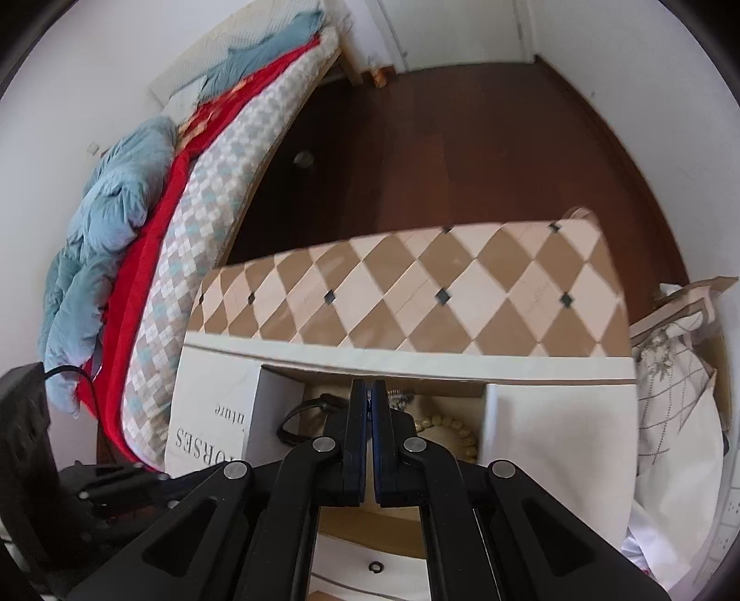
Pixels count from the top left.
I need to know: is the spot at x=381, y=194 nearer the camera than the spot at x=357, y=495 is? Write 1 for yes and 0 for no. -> 0
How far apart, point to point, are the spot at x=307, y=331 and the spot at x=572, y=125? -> 54.0 in
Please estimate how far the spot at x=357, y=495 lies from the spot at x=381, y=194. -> 40.5 in
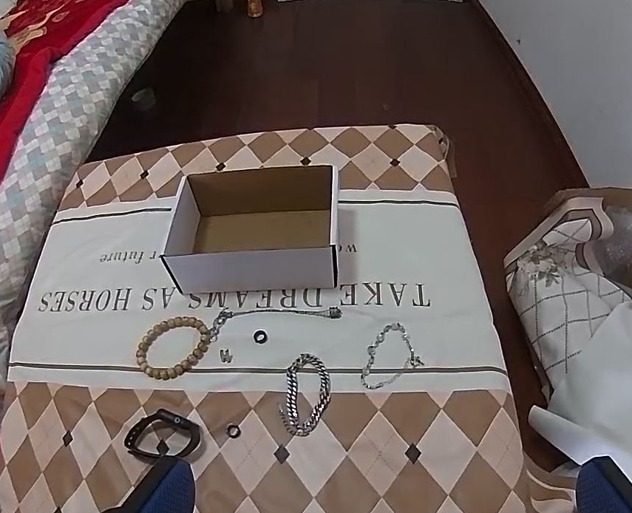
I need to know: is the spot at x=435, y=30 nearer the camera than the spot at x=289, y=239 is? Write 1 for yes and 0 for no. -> 0
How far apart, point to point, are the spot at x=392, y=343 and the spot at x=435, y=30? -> 72.3 in
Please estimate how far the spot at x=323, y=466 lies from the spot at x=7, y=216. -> 24.6 in
